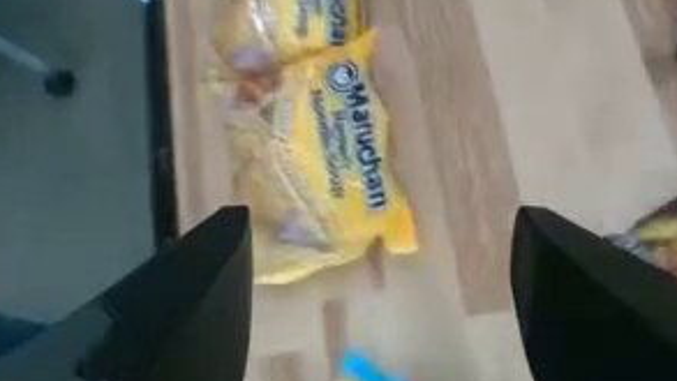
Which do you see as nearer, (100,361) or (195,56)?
(100,361)

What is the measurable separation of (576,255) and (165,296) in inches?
1.83

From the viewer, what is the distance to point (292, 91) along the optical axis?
0.472 meters

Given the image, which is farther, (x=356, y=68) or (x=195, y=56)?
(x=195, y=56)

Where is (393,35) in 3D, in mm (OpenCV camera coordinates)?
(38, -107, 506)

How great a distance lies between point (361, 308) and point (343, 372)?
4.3cm

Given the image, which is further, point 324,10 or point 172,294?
point 324,10

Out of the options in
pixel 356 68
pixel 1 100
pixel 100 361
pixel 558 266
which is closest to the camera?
pixel 100 361

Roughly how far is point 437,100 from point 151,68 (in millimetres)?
237

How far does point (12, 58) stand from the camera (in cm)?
175.3

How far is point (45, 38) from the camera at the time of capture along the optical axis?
1.740 meters

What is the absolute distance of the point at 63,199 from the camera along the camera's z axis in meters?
1.587

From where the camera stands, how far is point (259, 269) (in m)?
0.471

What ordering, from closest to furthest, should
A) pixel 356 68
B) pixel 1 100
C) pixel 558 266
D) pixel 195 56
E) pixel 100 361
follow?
pixel 100 361 → pixel 558 266 → pixel 356 68 → pixel 195 56 → pixel 1 100

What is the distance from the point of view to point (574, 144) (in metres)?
0.442

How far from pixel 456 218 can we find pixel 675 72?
15.2 cm

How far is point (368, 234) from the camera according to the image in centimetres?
44.5

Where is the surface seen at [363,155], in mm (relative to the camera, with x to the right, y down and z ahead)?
(15, -22, 450)

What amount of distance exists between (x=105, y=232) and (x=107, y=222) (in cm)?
2.0

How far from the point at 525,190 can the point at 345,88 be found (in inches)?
4.89

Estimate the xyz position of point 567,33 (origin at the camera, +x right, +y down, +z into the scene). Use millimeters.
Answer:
(142, -98, 460)

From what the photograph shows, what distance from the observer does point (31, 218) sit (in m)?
1.608

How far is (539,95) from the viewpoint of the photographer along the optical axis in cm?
45.6
